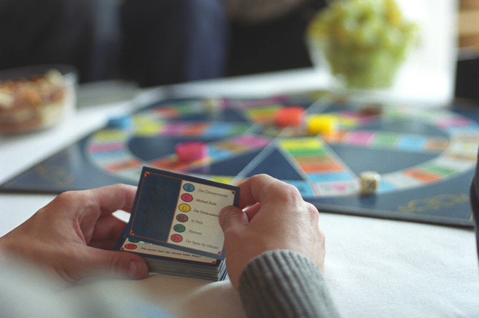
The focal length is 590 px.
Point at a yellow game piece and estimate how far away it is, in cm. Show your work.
Position in the image: (322, 124)
Endpoints: (306, 124), (337, 123)
Apparent size = sqrt((337 - 306)^2 + (124 - 123)^2) = 31 px
True size: about 3.9 cm
Depth = focal length * true size / apparent size = 590 * 3.9 / 31 = 74.2 cm
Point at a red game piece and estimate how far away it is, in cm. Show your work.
Position in the image: (191, 150)
Endpoints: (174, 152), (207, 150)
Apparent size = sqrt((207 - 174)^2 + (152 - 150)^2) = 33 px
True size: about 3.5 cm
Depth = focal length * true size / apparent size = 590 * 3.5 / 33 = 62.6 cm
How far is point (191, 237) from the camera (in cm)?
42.5
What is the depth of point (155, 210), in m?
0.430
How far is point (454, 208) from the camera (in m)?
0.502
